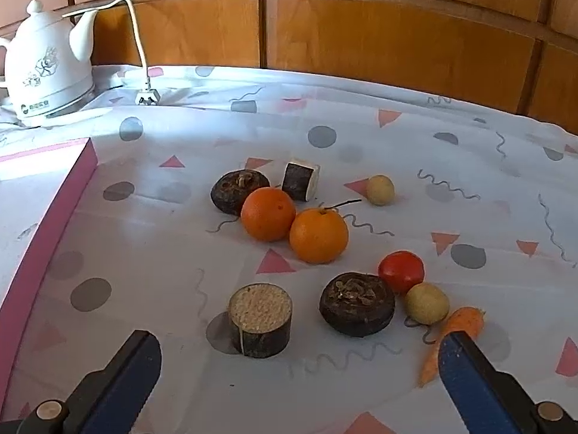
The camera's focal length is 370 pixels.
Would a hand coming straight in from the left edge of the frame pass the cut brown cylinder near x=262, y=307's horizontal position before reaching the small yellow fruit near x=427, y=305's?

Yes

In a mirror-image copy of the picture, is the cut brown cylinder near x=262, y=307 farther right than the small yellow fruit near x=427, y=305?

Yes

